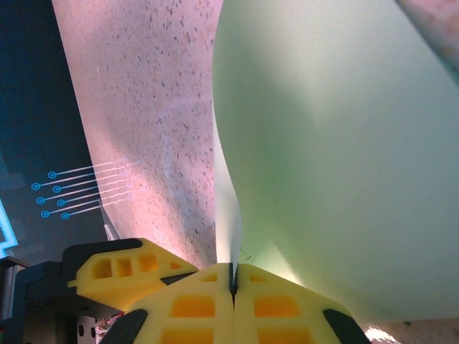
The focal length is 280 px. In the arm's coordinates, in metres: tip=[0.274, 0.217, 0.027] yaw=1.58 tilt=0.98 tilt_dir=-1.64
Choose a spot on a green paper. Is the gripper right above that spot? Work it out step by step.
Green paper: pixel (337, 158)
Spot straight below the gripper: (277, 258)
Gap right in the picture ≈ 0.019 m
Gap up in the picture ≈ 0.045 m
Picture right, in the arm's axes = (cos(yaw), sin(yaw)) = (cos(1.58), sin(1.58)) = (-0.009, 1.000)
Picture up, in the arm's axes = (-sin(yaw), cos(yaw)) = (-1.000, -0.009)
Move = gap right × picture right + gap up × picture up = 0.019 × (-0.009, 1.000) + 0.045 × (-1.000, -0.009) = (-0.045, 0.019) m
Target = tip + move = (0.274, 0.217) + (-0.045, 0.019) = (0.229, 0.236) m
Length of the move = √((-0.045)² + 0.019²) = 0.049 m
Lined up (within 0.02 m)? 0.049 ≥ 0.02, so no
